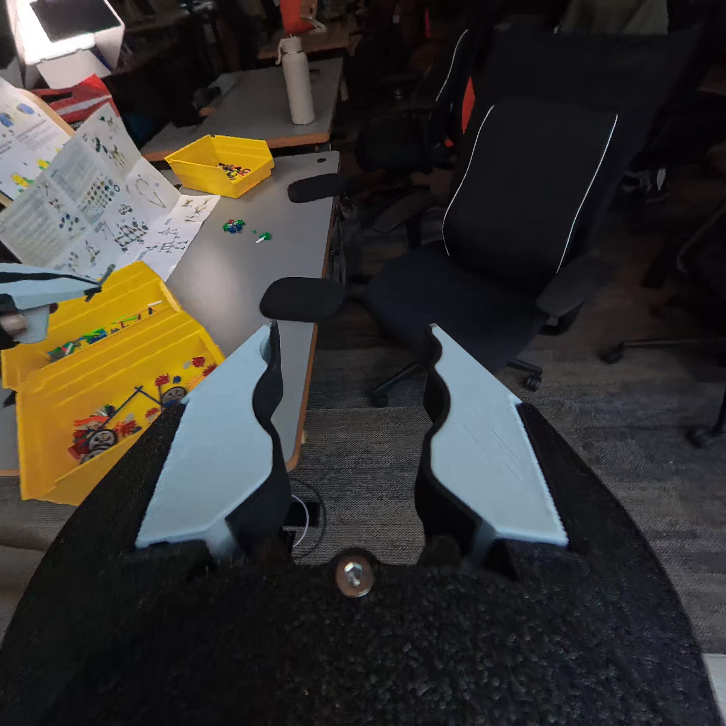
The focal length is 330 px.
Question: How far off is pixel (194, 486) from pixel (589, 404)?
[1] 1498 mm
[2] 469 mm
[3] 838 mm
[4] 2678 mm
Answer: [1] 1498 mm

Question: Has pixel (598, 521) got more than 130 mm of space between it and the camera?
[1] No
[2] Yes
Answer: [1] No

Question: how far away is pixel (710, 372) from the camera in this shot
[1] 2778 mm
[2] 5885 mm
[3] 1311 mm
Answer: [3] 1311 mm

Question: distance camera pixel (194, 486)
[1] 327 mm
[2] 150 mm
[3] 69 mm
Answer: [3] 69 mm

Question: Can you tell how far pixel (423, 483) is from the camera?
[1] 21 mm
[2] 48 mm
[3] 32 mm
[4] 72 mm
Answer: [4] 72 mm

